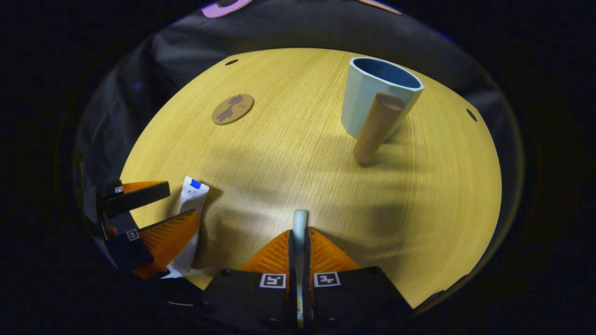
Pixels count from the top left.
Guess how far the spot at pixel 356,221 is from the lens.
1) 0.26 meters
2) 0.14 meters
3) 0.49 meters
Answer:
2) 0.14 meters
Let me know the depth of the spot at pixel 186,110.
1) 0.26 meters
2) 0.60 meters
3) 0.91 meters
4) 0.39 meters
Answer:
1) 0.26 meters
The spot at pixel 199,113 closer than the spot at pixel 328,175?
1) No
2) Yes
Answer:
1) No
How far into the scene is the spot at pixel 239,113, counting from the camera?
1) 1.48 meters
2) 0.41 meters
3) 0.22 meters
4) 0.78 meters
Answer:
3) 0.22 meters
